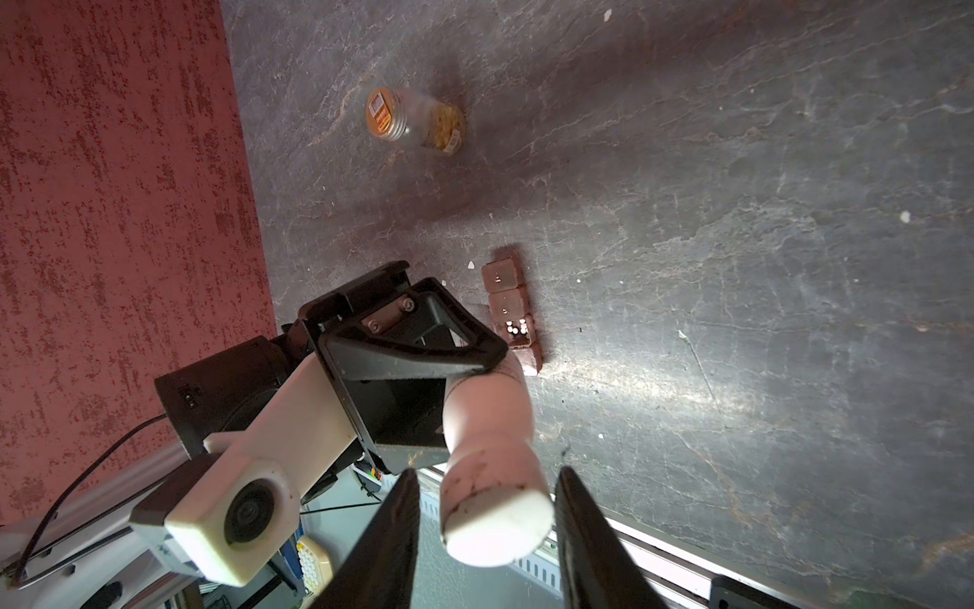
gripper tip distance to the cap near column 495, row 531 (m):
0.011
